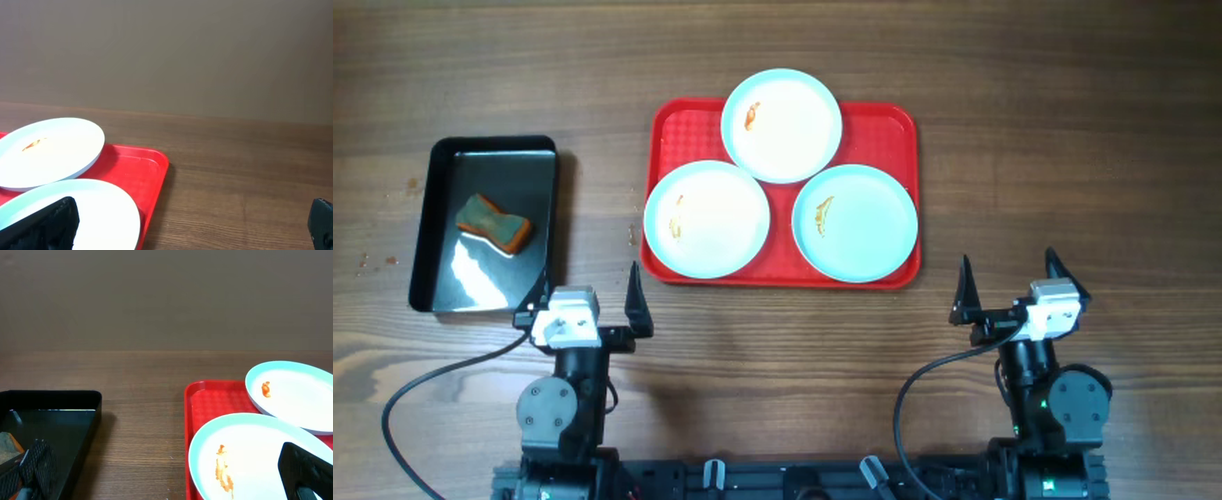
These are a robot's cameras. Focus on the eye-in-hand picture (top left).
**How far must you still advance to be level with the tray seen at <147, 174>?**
The remaining forward travel before the fingers are even with the tray seen at <147, 174> is 250mm.

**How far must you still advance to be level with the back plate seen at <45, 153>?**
The remaining forward travel before the fingers are even with the back plate seen at <45, 153> is 283mm.

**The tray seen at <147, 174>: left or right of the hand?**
Relative to the gripper, the tray seen at <147, 174> is on the left.

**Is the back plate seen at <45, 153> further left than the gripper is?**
Yes

